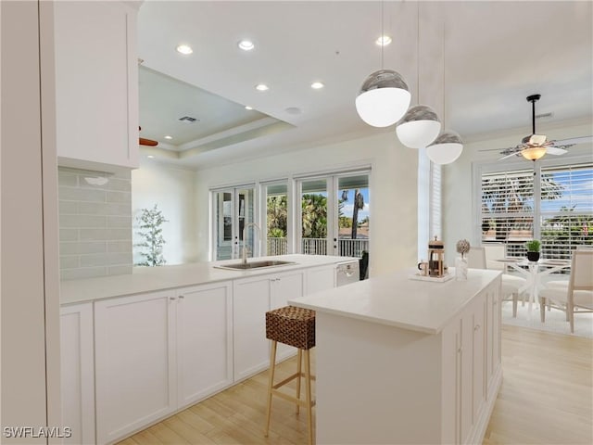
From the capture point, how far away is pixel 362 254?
523cm

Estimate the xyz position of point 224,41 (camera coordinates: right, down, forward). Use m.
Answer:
(-0.58, -1.45, 2.61)

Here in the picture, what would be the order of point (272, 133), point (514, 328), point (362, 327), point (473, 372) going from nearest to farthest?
point (362, 327) → point (473, 372) → point (514, 328) → point (272, 133)

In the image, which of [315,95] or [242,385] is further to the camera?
[315,95]

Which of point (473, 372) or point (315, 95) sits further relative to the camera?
point (315, 95)

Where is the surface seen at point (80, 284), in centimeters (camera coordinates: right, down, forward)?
(-138, 39, 208)

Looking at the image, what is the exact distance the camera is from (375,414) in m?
1.43

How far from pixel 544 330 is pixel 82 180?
195 inches

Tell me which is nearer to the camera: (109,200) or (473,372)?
(473,372)

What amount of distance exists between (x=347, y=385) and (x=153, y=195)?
21.7 ft

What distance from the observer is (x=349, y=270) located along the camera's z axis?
13.6ft

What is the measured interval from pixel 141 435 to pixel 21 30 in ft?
7.26

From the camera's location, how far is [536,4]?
7.16 ft

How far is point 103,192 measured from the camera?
2.40 m

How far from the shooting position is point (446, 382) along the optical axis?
51.3 inches

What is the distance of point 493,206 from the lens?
5.38m

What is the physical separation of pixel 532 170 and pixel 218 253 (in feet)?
20.6

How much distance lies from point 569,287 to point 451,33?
10.7ft

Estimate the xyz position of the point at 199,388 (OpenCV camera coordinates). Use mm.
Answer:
(-674, 1157, 2264)

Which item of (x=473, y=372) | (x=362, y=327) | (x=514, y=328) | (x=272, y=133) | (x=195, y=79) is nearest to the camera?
(x=362, y=327)

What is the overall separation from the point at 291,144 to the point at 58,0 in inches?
162

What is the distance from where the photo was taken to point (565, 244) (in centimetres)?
479

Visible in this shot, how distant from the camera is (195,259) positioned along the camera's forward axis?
7.91 metres
